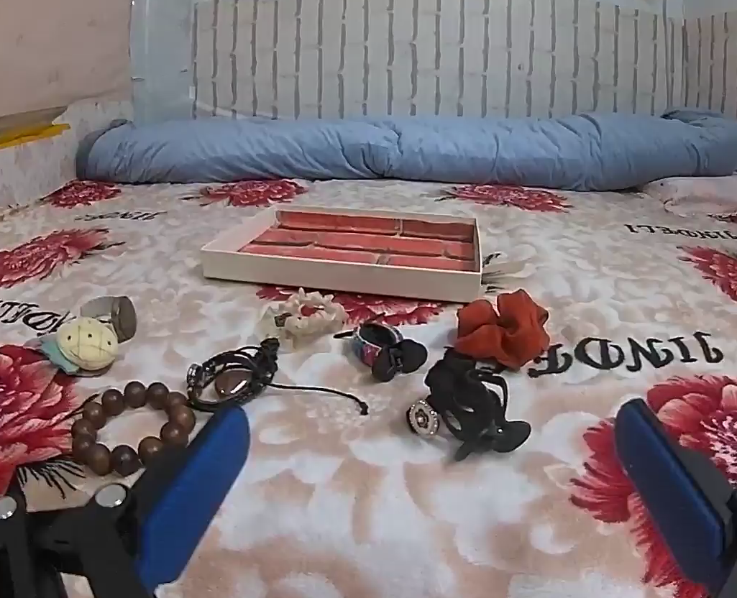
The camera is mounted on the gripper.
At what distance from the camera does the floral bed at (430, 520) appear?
20.2 centimeters

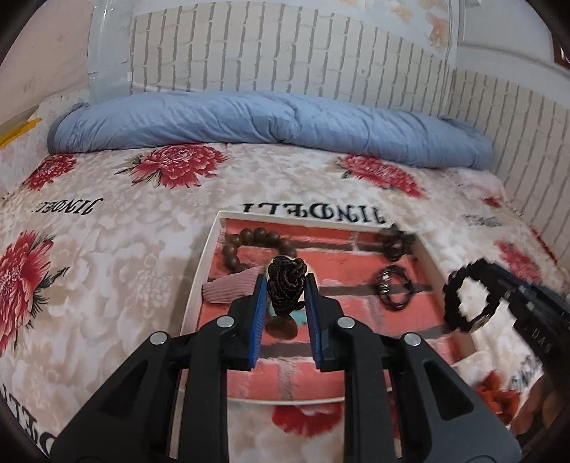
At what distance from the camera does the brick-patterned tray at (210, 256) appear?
25.9 centimeters

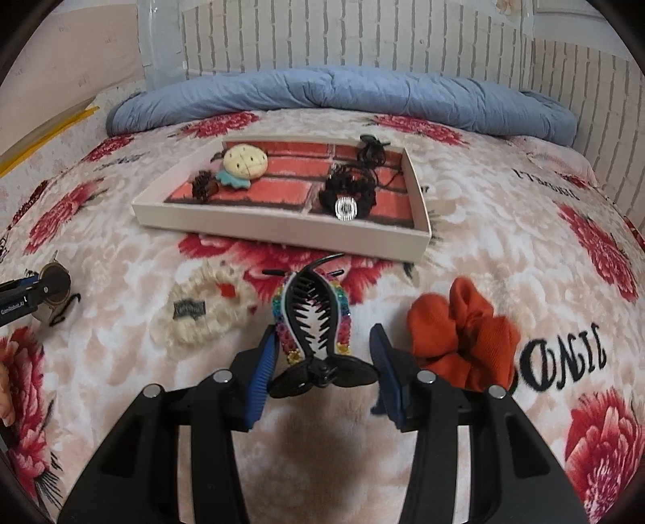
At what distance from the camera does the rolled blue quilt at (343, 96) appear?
64.5 centimeters

